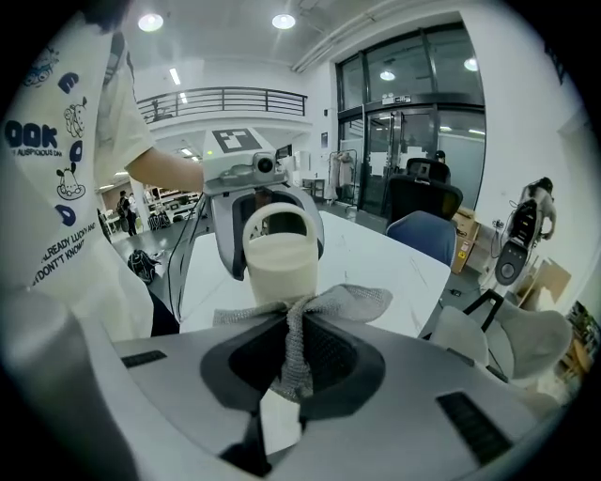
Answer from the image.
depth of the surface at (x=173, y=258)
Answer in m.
1.76 metres

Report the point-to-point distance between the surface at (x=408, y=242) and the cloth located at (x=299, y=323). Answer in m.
0.93 metres

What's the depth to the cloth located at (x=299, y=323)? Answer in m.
0.09 metres

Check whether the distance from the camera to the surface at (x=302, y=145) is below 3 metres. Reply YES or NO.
NO

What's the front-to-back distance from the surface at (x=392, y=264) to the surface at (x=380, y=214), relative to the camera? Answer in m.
2.78 metres

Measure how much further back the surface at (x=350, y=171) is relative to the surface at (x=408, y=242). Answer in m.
2.53 metres

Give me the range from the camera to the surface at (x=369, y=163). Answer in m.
2.99 metres

